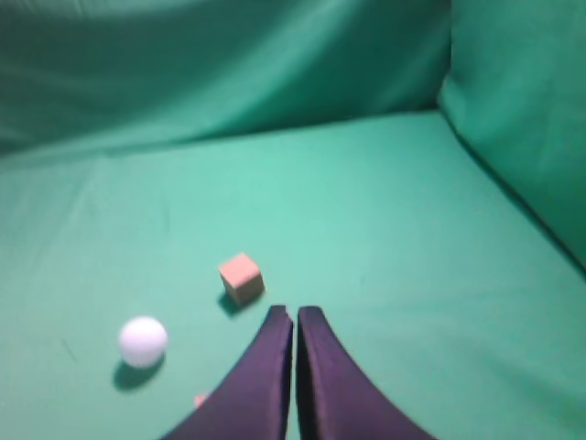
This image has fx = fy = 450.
Please tell me the depth of pixel (550, 77) as seen from the camera.

about 356 mm

Need depth of pixel (500, 294) from the camera.

about 345 mm

Say the depth of pixel (281, 251).

about 412 mm

